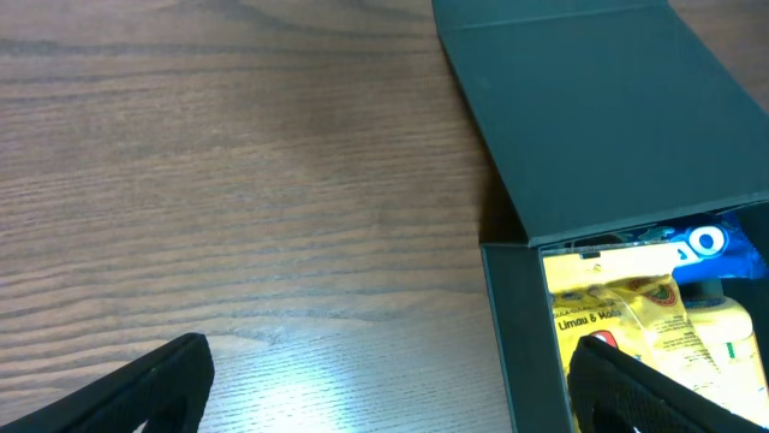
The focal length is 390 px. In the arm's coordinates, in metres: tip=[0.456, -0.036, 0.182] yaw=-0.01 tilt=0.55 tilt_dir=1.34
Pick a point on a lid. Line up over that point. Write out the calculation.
Lid: pixel (623, 125)
Spot straight below the gripper: (350, 283)
Gap right in the image ≈ 0.173 m
Gap up in the image ≈ 0.108 m
Image right, in the arm's axes = (cos(yaw), sin(yaw)) = (cos(-0.01), sin(-0.01)) = (1.000, -0.010)
Image up, in the arm's axes = (-sin(yaw), cos(yaw)) = (0.010, 1.000)
Move = gap right · image right + gap up · image up = 0.173 · (1.000, -0.010) + 0.108 · (0.010, 1.000) = (0.174, 0.106) m
New position = tip + move = (0.456, -0.036) + (0.174, 0.106) = (0.630, 0.070) m
Length of the move = √(0.174² + 0.106²) = 0.204 m
Lined up before moving (within 0.02 m)? 0.204 ≥ 0.02, so no
